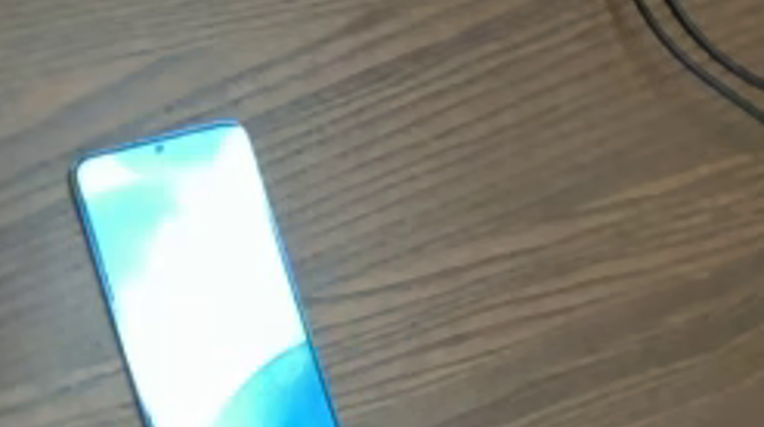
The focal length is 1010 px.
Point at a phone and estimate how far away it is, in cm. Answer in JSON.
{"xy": [174, 205], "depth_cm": 42.0}
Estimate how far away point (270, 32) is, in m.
0.460
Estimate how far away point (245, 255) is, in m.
0.428
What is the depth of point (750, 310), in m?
0.528
